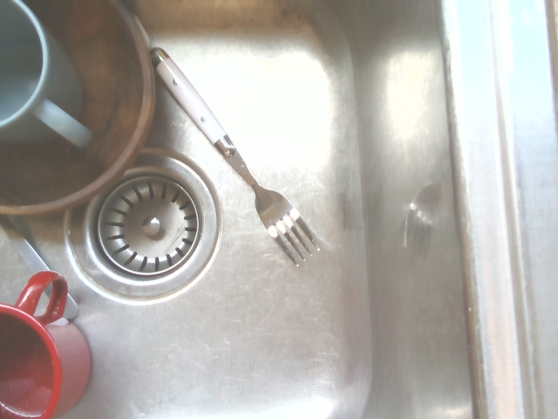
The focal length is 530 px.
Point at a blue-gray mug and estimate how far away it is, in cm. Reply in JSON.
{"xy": [41, 89], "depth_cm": 32.1}
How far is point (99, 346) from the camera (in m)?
0.41
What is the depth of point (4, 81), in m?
0.40
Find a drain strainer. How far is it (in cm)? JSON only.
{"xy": [148, 227], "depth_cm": 41.5}
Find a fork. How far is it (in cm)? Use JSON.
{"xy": [282, 218], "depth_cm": 40.9}
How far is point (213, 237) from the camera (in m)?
0.41
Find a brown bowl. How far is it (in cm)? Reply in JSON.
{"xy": [51, 176], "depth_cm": 40.2}
